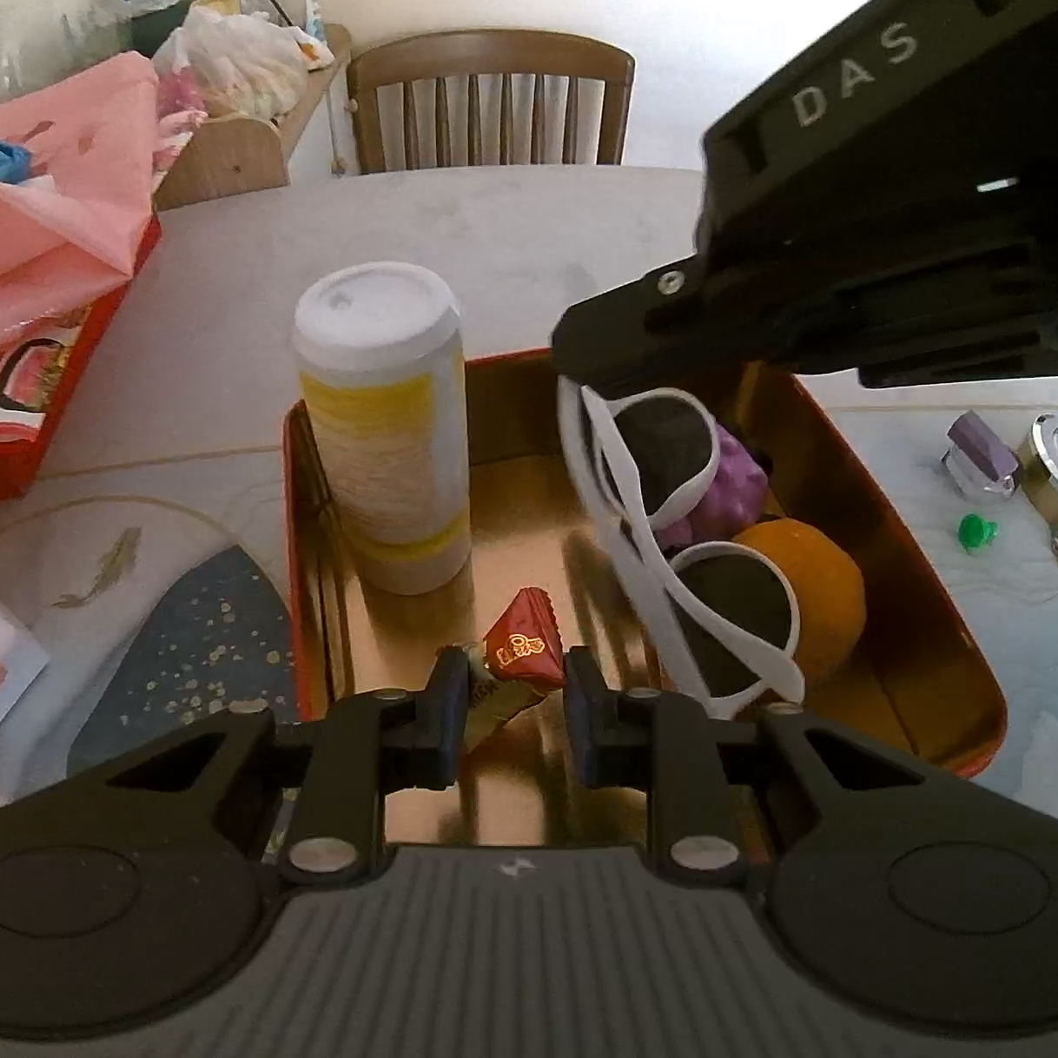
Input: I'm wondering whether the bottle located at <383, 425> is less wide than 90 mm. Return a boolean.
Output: true
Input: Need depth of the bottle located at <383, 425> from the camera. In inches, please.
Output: 6.3 in
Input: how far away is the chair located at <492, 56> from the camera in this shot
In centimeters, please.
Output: 84.9 cm
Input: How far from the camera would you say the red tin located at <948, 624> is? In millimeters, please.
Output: 161 mm
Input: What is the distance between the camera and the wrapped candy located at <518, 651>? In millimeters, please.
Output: 148 mm
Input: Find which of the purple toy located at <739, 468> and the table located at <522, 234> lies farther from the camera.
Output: the table
